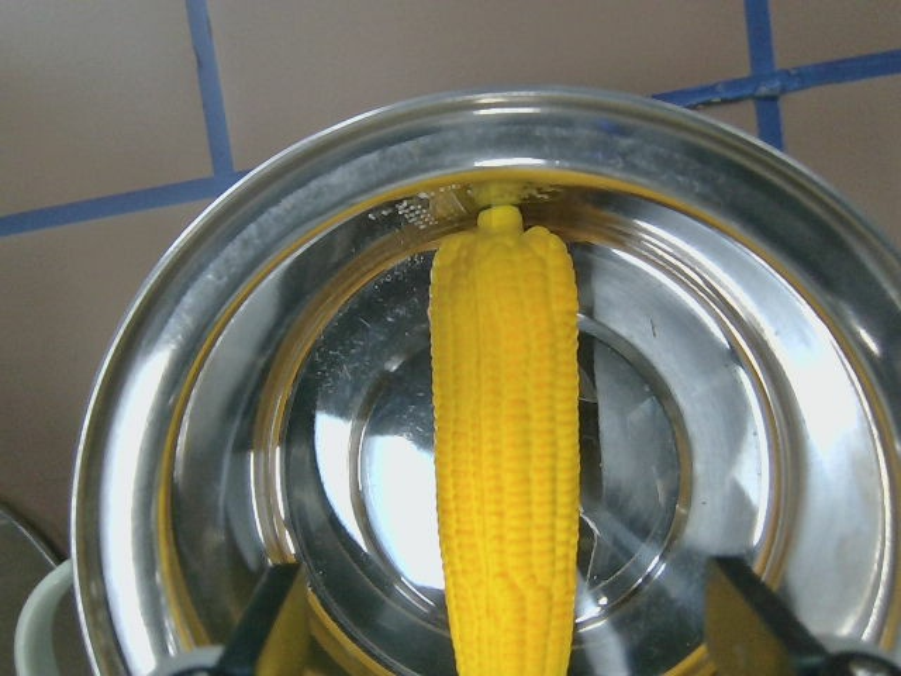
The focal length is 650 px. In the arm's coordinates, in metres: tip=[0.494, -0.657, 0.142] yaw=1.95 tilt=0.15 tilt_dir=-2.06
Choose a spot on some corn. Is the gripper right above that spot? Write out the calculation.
Corn: at (501, 309)
Where the gripper would land: (507, 522)
Offset right in the image ~ 0.000 m
Offset up in the image ~ 0.068 m
Image right, in the arm's axes = (cos(yaw), sin(yaw)) = (cos(1.95), sin(1.95)) = (-0.370, 0.929)
Image up, in the arm's axes = (-sin(yaw), cos(yaw)) = (-0.929, -0.370)
Move = offset right * image right + offset up * image up = 0.000 * (-0.370, 0.929) + 0.068 * (-0.929, -0.370) = (-0.063, -0.025) m
Target = tip + move = (0.494, -0.657) + (-0.063, -0.025) = (0.431, -0.682) m
Distance to move = sqrt((-0.063)**2 + (-0.025)**2) = 0.068 m
Lined up (within 0.02 m)? 0.068 >= 0.02, so no
